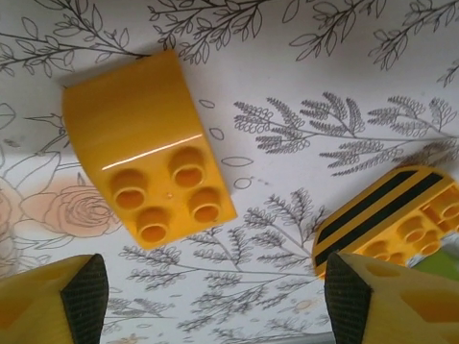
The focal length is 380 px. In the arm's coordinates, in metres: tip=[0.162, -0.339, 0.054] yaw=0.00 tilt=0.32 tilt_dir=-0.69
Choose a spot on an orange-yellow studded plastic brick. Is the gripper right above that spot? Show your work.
Orange-yellow studded plastic brick: at (138, 138)
Spot straight below the gripper: (200, 220)
Error right in the image ≈ -0.013 m
Error up in the image ≈ 0.028 m
Image right, in the arm's axes = (cos(yaw), sin(yaw)) = (cos(0.00), sin(0.00)) = (1.000, 0.000)
Image up, in the arm's axes = (-sin(yaw), cos(yaw)) = (0.000, 1.000)
Move = error right × image right + error up × image up = -0.013 × (1.000, 0.000) + 0.028 × (0.000, 1.000) = (-0.013, 0.028) m
Goal = tip + move = (0.162, -0.339) + (-0.013, 0.028) = (0.149, -0.311) m
Distance to move = √((-0.013)² + 0.028²) = 0.031 m
Lined up (within 0.02 m)? 0.031 ≥ 0.02, so no
